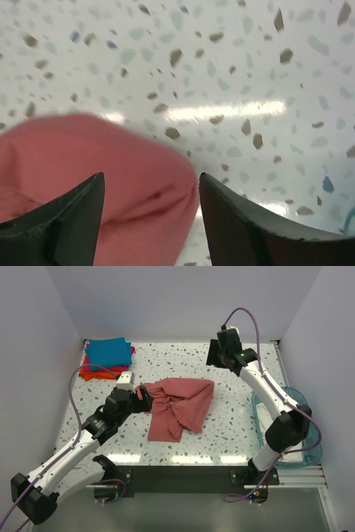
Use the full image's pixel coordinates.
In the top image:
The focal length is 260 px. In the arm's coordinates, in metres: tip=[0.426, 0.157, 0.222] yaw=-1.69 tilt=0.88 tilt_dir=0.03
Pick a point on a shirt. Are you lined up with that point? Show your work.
Shirt: pixel (70, 163)
Where the gripper would land, going straight down: (178, 160)
Gap right in the picture ≈ -0.147 m
Gap up in the picture ≈ -0.004 m
Picture right, in the arm's axes = (cos(yaw), sin(yaw)) = (cos(-1.69), sin(-1.69)) = (-0.119, -0.993)
Picture up, in the arm's axes = (-sin(yaw), cos(yaw)) = (0.993, -0.119)
Move = gap right * picture right + gap up * picture up = -0.147 * (-0.119, -0.993) + (-0.004) * (0.993, -0.119) = (0.014, 0.146) m
Target = tip + move = (0.426, 0.157) + (0.014, 0.146) = (0.440, 0.303) m
Length of the move = sqrt(0.014^2 + 0.146^2) = 0.147 m
Lined up (within 0.02 m)? 0.147 >= 0.02, so no
